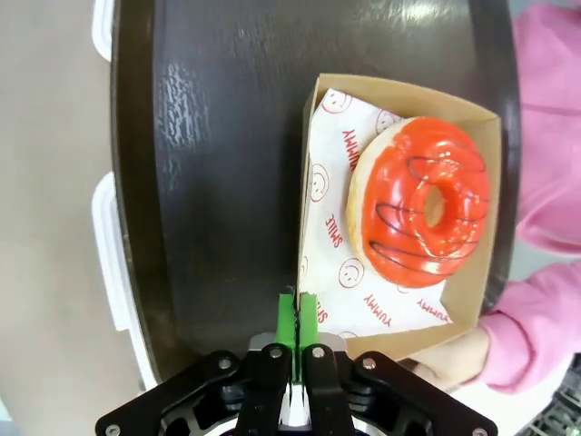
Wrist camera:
The photo places the spot at pixel <43, 254> at a depth of 0.31 meters.
The photo places the spot at pixel <108, 188> at a depth of 0.30 meters.
The photo places the spot at pixel <39, 272> at a depth of 0.31 meters.
The photo places the spot at pixel <68, 225> at a depth of 0.31 meters.
The photo places the spot at pixel <111, 205> at a depth of 0.31 meters.
